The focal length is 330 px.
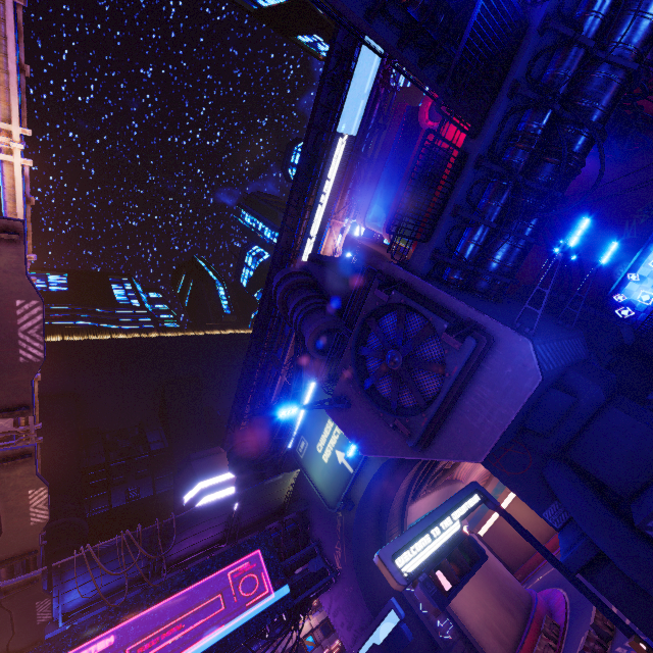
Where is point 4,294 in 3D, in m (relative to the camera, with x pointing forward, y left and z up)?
(5.50, 5.42, 0.54)

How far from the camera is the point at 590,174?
23828 millimetres

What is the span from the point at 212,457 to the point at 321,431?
39610mm

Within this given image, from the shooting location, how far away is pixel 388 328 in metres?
11.5

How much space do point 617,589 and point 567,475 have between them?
12.0 feet

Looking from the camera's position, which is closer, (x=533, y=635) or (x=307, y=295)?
(x=307, y=295)

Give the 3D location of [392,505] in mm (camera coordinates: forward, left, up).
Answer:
(21953, -4425, -12040)

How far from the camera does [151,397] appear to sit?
78375mm

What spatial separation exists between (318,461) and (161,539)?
9865mm

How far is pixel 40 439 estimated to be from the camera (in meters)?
18.7

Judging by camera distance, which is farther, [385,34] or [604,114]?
[385,34]

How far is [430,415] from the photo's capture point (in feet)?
32.3

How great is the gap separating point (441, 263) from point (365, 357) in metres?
4.36

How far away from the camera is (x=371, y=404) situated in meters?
11.6

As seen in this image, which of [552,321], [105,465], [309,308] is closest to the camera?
[552,321]

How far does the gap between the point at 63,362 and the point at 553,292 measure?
82174 mm

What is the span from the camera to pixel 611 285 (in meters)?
23.1

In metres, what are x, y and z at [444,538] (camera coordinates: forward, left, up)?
(9.02, -3.25, -5.85)

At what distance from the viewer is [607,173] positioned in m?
23.1

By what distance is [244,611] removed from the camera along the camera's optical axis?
18.2 metres

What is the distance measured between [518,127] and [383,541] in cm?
2439

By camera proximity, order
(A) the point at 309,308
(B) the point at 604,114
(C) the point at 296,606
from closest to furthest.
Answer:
(B) the point at 604,114, (A) the point at 309,308, (C) the point at 296,606

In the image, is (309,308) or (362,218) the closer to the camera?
(309,308)
